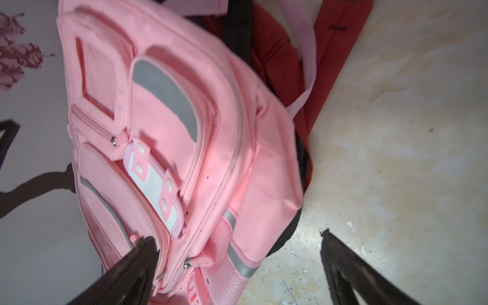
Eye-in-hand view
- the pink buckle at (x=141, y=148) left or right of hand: left
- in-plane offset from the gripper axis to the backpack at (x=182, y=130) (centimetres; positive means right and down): (-5.6, -3.3)
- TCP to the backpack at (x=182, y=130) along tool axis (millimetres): 80
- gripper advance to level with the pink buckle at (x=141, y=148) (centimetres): 11.0
